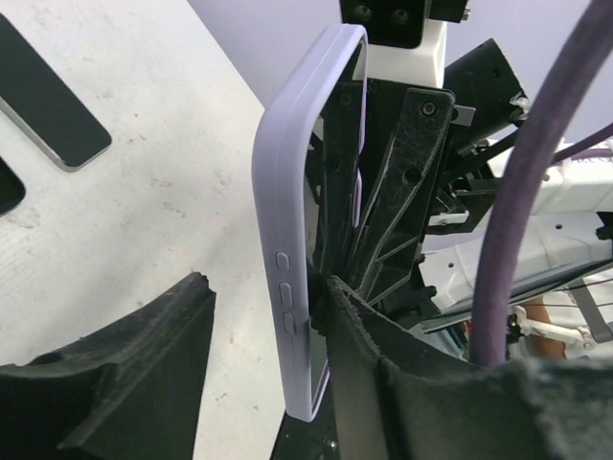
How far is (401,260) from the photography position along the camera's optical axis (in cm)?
23.3

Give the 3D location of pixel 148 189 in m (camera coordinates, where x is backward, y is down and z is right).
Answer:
(-0.415, -0.042, -0.162)

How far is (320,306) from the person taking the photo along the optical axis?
13.1 centimetres

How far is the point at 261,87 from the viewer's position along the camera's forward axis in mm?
765

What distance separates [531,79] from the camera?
0.682m

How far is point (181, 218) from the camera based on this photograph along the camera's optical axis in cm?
43.6

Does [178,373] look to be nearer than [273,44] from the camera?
Yes

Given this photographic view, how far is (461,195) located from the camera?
1.084ft

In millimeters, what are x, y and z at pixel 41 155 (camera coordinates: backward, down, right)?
(-330, -62, -221)

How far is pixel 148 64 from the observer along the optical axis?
0.511m

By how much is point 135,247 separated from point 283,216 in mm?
318

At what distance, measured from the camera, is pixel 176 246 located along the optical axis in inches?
16.22

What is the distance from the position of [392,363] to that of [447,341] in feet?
3.211

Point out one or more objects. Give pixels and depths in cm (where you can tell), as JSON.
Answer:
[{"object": "bare dark phone", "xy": [20, 86], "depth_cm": 33.3}, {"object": "white table", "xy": [164, 172], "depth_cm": 44.5}, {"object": "glossy screen", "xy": [322, 356]}]

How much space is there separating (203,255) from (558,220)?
0.386 metres

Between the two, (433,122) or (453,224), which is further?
(453,224)

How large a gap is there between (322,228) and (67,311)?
0.715 feet

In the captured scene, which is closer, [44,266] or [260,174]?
[260,174]
